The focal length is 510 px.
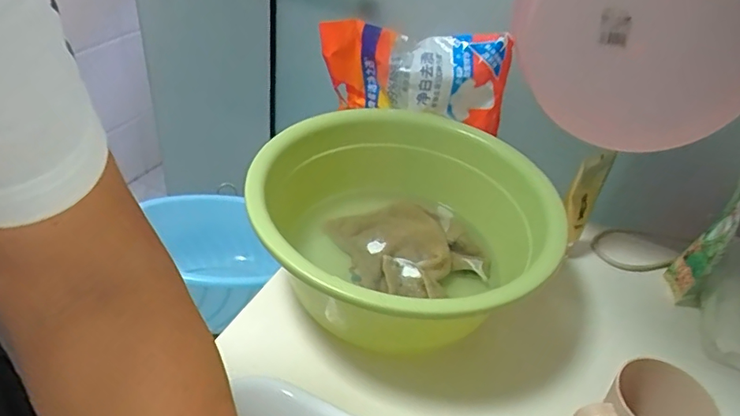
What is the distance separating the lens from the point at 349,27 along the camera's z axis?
2.203 ft

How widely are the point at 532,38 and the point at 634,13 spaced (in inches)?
5.62

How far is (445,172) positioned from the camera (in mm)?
696

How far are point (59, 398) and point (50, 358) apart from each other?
1.9 cm

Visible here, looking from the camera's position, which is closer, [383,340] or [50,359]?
[50,359]

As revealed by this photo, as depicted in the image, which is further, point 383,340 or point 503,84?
point 503,84

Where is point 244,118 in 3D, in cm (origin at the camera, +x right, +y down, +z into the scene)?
(-24.6, -17.5, 100.5)

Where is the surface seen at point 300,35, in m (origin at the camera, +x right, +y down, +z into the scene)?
(-0.110, -0.272, 0.812)

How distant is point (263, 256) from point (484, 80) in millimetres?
577

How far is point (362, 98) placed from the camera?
0.72 meters

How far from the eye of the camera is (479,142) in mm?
661

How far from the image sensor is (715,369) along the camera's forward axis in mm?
606

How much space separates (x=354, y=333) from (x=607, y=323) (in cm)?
33.2

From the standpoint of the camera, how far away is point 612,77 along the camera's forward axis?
23.53 inches

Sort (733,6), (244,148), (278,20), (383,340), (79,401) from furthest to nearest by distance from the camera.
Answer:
(244,148) → (278,20) → (383,340) → (733,6) → (79,401)

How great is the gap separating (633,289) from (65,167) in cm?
68.0

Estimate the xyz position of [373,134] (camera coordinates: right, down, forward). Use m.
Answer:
(0.005, -0.096, 0.669)

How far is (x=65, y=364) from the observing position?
0.25 m

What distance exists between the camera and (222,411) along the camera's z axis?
10.80 inches

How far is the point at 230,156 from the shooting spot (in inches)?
41.24

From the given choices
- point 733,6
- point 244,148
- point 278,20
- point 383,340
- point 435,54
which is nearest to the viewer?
point 733,6

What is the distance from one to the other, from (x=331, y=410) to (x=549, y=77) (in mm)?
514

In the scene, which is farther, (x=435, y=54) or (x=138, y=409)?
(x=435, y=54)
